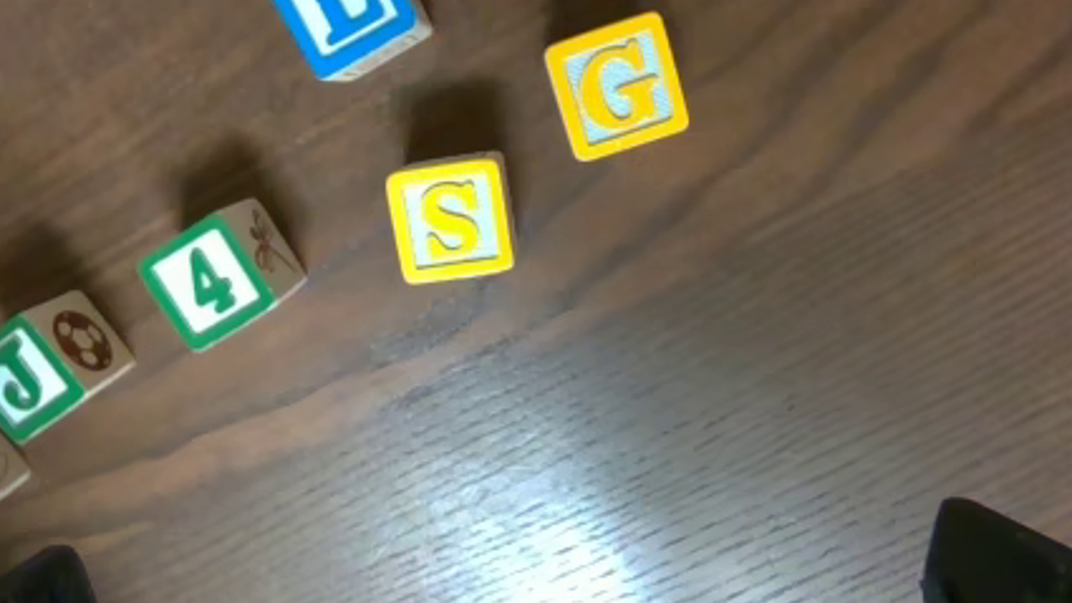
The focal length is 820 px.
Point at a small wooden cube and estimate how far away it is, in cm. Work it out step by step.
Position in the image: (51, 359)
Endpoints: (12, 319), (75, 407)
Apparent size = sqrt((75 - 12)^2 + (407 - 319)^2) = 108 px
Real size: about 3.1 cm
Depth = focal length * real size / apparent size = 820 * 3.1 / 108 = 23.5 cm
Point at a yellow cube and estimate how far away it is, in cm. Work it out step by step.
Position in the image: (611, 64)
Endpoints: (600, 30), (637, 148)
Apparent size = sqrt((637 - 600)^2 + (148 - 30)^2) = 124 px
Real size: about 3.0 cm
Depth = focal length * real size / apparent size = 820 * 3.0 / 124 = 19.8 cm
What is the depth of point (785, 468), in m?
0.257
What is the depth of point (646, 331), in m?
0.250
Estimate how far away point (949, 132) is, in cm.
22.9
